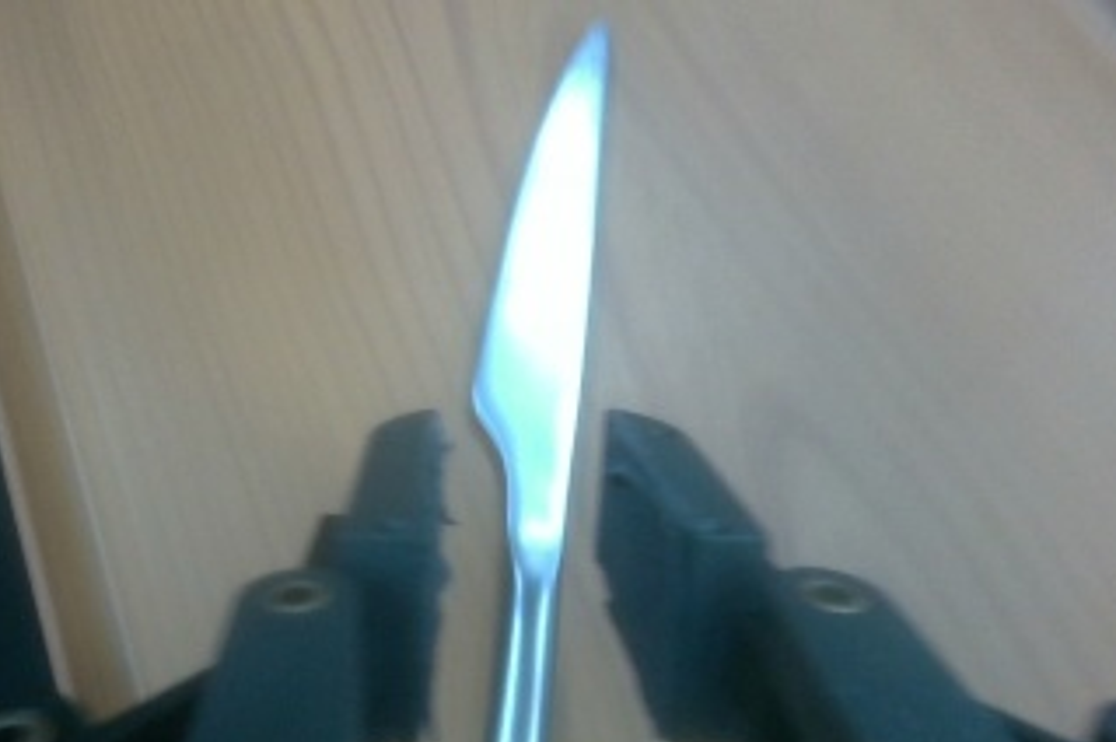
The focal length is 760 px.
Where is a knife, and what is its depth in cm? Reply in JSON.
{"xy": [530, 369], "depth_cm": 15.8}
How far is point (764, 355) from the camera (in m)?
0.158
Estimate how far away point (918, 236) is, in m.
0.164
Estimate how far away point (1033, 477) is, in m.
0.150
